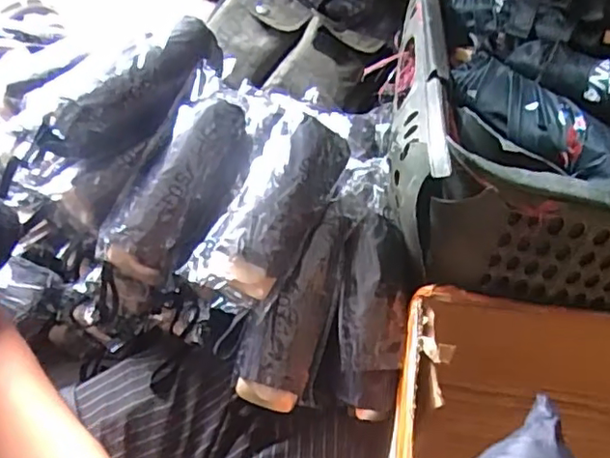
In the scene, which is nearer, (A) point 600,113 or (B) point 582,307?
(A) point 600,113

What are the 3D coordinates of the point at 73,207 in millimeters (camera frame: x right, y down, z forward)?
(-199, -19, 512)

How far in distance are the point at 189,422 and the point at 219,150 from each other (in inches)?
9.12

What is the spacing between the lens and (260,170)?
19.69 inches

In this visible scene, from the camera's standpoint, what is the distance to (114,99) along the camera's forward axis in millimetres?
489

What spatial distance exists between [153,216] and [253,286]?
10.4 cm

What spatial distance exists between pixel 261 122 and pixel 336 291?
0.172 metres

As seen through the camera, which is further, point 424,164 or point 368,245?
point 368,245

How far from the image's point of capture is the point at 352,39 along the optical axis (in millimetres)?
844

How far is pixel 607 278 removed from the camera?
493mm

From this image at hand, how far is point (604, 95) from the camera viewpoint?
450mm

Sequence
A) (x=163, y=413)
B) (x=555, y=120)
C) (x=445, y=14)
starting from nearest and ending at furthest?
1. (x=555, y=120)
2. (x=163, y=413)
3. (x=445, y=14)

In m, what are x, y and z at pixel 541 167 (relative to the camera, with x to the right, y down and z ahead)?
(0.167, -0.043, 0.420)

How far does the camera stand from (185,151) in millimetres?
506

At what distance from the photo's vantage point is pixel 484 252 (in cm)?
51.2

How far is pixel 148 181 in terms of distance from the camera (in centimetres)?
49.2

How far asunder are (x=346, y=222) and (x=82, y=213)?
0.747ft

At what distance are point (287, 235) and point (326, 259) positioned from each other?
0.047 m

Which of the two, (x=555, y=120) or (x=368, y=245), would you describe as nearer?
(x=555, y=120)

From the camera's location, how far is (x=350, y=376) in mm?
483

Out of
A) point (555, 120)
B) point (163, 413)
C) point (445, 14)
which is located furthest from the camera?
point (445, 14)

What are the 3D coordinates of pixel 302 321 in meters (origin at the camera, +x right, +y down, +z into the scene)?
(-0.002, 0.076, 0.493)

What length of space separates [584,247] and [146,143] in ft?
1.216
